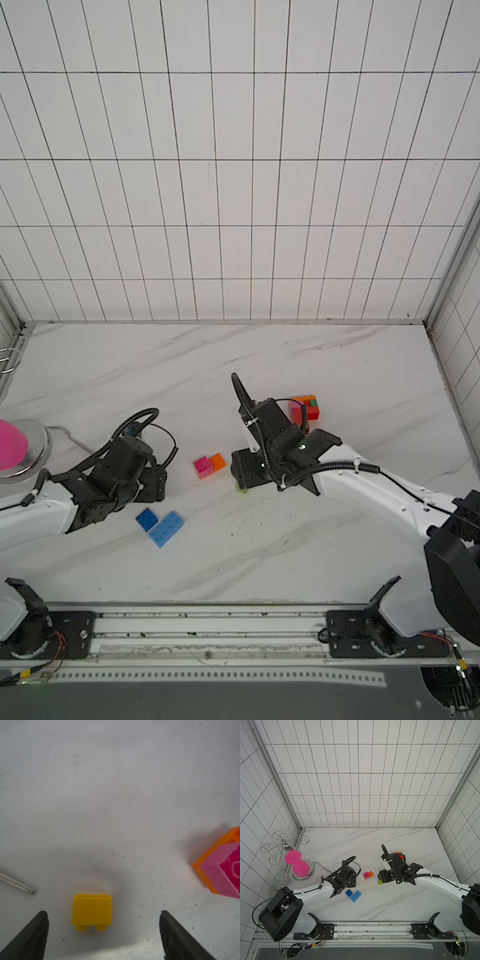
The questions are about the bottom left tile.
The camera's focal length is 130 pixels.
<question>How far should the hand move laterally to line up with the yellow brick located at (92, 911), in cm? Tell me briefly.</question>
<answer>Estimate: 0.9 centimetres to the left.</answer>
